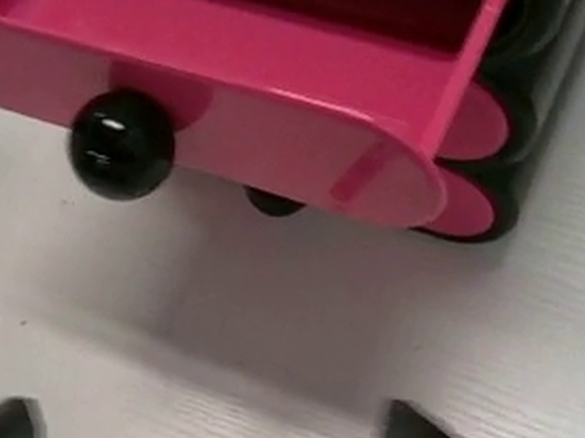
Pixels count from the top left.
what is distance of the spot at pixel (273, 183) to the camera 24.7 cm
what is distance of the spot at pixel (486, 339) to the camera 35.4 cm
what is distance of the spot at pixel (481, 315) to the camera 35.9 cm
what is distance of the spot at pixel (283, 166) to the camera 23.6 cm
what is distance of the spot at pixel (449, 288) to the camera 36.8 cm
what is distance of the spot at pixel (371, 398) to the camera 34.7 cm
